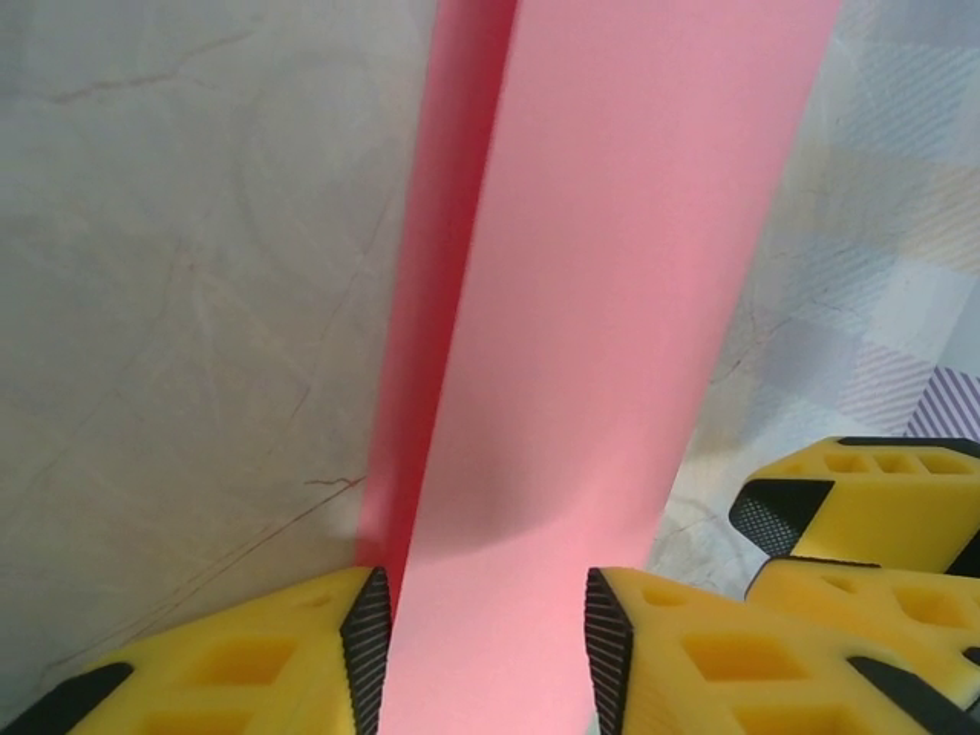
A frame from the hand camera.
[request] Relative to the gripper, is the pink paper near x=648, y=114 on the left? (Y/N)
[reply] N
[request] Along the gripper's pointing direction, would the pink paper near x=648, y=114 lie beyond a 2.8 in advance? (Y/N)
[reply] N
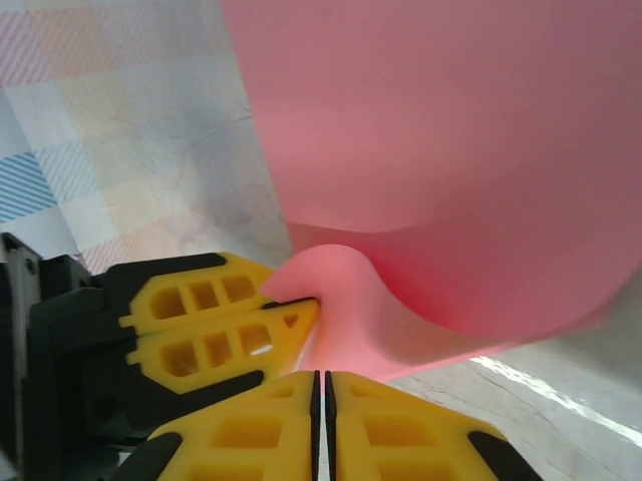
[request] Relative to the gripper, is the pink sheet near x=453, y=139 on the left? (Y/N)
[reply] N
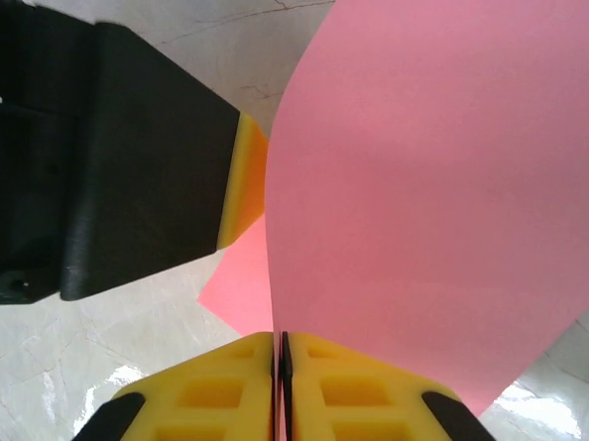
[request] Relative to the gripper, is the pink sheet near x=432, y=165 on the left? (Y/N)
[reply] N
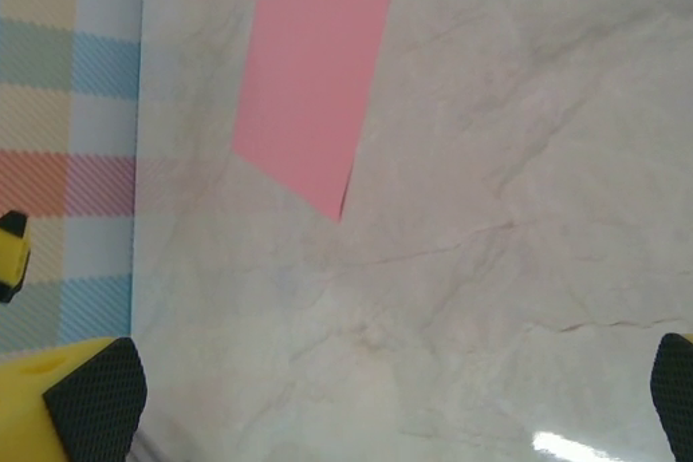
[request] Relative to the gripper, is the pink paper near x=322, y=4 on the left? (Y/N)
[reply] Y
